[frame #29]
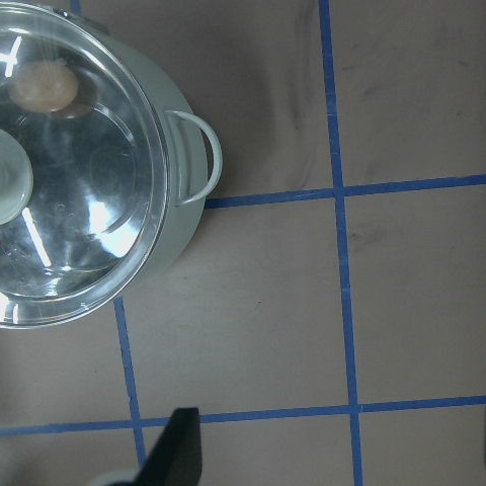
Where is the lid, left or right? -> Left
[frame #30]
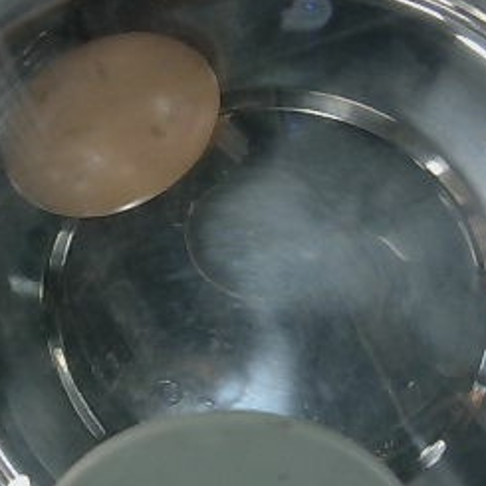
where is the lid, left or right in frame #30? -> Right
